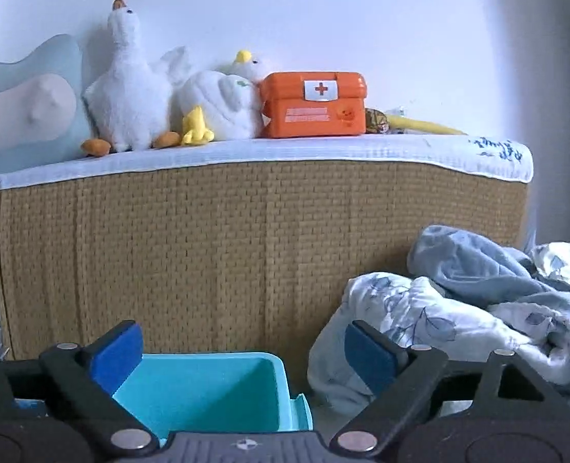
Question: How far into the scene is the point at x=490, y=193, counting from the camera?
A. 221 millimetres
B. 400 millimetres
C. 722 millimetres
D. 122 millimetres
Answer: C

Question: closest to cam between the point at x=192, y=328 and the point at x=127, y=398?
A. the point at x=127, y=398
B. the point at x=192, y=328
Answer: A

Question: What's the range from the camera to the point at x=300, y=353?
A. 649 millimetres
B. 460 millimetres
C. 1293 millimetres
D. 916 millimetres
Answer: A

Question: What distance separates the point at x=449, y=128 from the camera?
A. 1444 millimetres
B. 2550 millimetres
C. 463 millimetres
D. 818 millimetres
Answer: D

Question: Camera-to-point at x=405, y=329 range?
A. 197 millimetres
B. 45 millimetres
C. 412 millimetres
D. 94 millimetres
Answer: C

